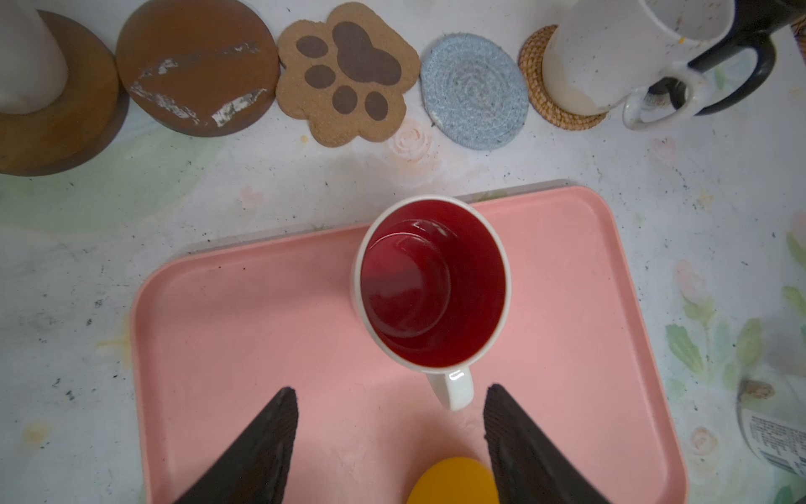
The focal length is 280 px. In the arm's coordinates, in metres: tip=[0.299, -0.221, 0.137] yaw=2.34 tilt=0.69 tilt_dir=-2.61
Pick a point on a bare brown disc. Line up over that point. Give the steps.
Bare brown disc: at (195, 66)
Spot straight below the gripper: (359, 352)
Offset right in the image ≈ -0.125 m
Offset up in the image ≈ 0.195 m
Image right, in the arm's axes = (cos(yaw), sin(yaw)) = (cos(2.34), sin(2.34)) = (-0.696, 0.718)
Image up, in the arm's axes = (-sin(yaw), cos(yaw)) = (-0.718, -0.696)
Move = offset right × image right + offset up × image up = -0.125 × (-0.696, 0.718) + 0.195 × (-0.718, -0.696) = (-0.053, -0.225) m
Goal = tip + move = (0.299, -0.221) + (-0.053, -0.225) = (0.246, -0.446) m
Distance to move = √((-0.053)² + (-0.225)²) = 0.231 m
Lined up before the move (within 0.02 m)? 0.231 ≥ 0.02, so no
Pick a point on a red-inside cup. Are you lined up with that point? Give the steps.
Red-inside cup: at (431, 283)
Spot straight below the gripper: (359, 352)
Offset right in the image ≈ 0.055 m
Offset up in the image ≈ 0.047 m
Image right, in the arm's axes = (cos(yaw), sin(yaw)) = (cos(2.34), sin(2.34)) = (-0.696, 0.718)
Image up, in the arm's axes = (-sin(yaw), cos(yaw)) = (-0.718, -0.696)
Move = offset right × image right + offset up × image up = 0.055 × (-0.696, 0.718) + 0.047 × (-0.718, -0.696) = (-0.072, 0.007) m
Goal = tip + move = (0.299, -0.221) + (-0.072, 0.007) = (0.227, -0.214) m
Distance to move = √((-0.072)² + 0.007²) = 0.072 m
Lined up (within 0.02 m)? 0.072 ≥ 0.02, so no
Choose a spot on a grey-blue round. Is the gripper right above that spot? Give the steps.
Grey-blue round: at (473, 91)
Spot straight below the gripper: (359, 352)
Offset right in the image ≈ 0.101 m
Offset up in the image ≈ 0.210 m
Image right, in the arm's axes = (cos(yaw), sin(yaw)) = (cos(2.34), sin(2.34)) = (-0.696, 0.718)
Image up, in the arm's axes = (-sin(yaw), cos(yaw)) = (-0.718, -0.696)
Move = offset right × image right + offset up × image up = 0.101 × (-0.696, 0.718) + 0.210 × (-0.718, -0.696) = (-0.221, -0.074) m
Goal = tip + move = (0.299, -0.221) + (-0.221, -0.074) = (0.078, -0.295) m
Distance to move = √((-0.221)² + (-0.074)²) = 0.233 m
Lined up (within 0.02 m)? 0.233 ≥ 0.02, so no
